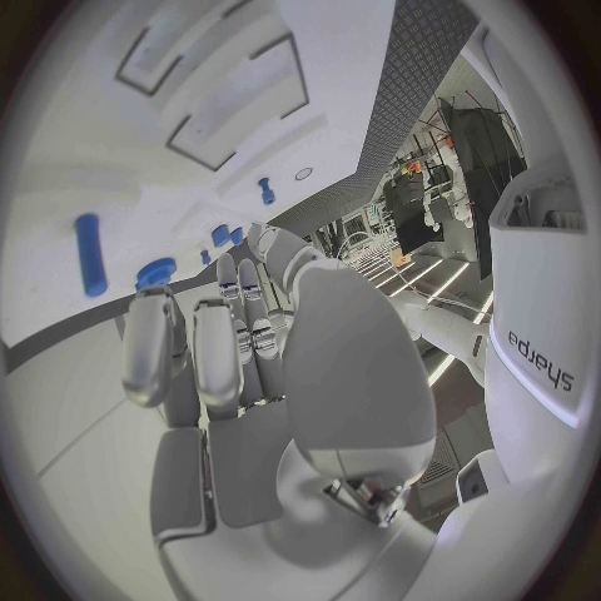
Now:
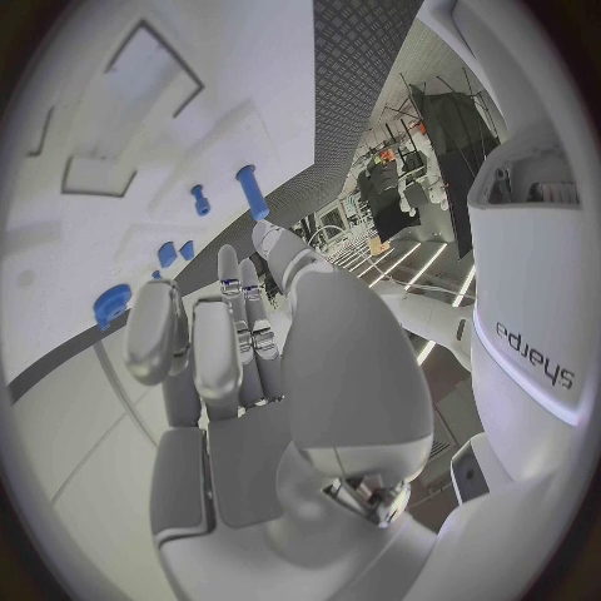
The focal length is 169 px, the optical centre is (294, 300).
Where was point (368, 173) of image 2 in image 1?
[394, 183]
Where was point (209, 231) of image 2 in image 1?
[257, 221]
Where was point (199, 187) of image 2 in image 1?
[266, 179]
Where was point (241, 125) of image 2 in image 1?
[311, 134]
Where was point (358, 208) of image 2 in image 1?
[382, 217]
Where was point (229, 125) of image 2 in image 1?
[304, 133]
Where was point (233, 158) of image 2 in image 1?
[298, 160]
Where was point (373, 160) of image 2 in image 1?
[400, 171]
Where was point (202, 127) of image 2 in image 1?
[285, 129]
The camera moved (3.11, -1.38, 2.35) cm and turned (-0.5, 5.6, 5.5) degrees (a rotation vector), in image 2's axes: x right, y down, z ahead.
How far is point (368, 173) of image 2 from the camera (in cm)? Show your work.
In image 1: (394, 183)
Lens distortion: too large to triangulate
Estimated depth ≈ 152.2 cm
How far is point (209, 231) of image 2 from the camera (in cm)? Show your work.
In image 1: (257, 221)
Lens distortion: too large to triangulate
Estimated depth ≈ 22.3 cm
